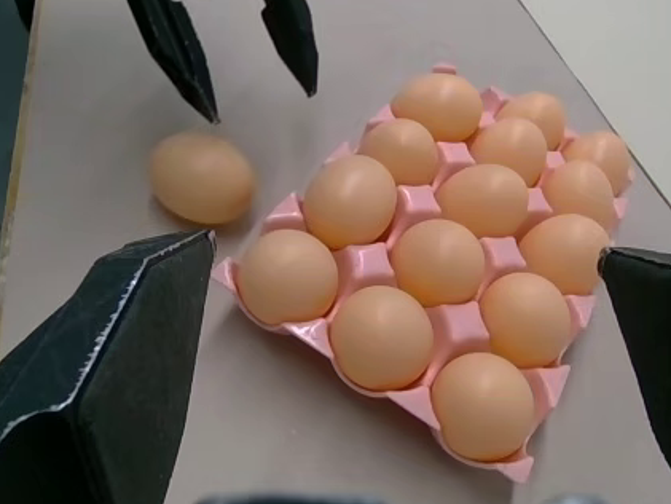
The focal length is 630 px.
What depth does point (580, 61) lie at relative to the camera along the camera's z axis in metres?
0.506

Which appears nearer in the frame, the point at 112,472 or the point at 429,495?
the point at 112,472

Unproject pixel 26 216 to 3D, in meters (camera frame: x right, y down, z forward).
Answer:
(-0.130, -0.015, 0.272)

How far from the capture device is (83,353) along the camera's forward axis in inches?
2.52

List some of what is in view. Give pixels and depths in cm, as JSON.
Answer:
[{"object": "carton", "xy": [400, 200], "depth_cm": 28.7}, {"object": "loose egg", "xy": [203, 177], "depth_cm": 27.7}]

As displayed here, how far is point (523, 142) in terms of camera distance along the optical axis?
322mm

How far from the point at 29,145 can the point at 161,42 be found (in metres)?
0.081

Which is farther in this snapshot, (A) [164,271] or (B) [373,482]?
(B) [373,482]

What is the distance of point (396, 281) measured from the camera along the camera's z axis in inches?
10.29

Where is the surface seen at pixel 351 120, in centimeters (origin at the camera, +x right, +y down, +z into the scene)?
(1.0, -7.8, 37.1)

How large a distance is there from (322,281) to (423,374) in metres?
0.051

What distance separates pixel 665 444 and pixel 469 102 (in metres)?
0.271

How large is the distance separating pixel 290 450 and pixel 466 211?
129 mm

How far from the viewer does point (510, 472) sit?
0.738 ft

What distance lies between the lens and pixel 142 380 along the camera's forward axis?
0.073 m

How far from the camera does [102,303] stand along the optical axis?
0.070 metres

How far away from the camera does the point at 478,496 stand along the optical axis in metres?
0.241

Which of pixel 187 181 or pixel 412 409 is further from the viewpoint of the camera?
pixel 187 181
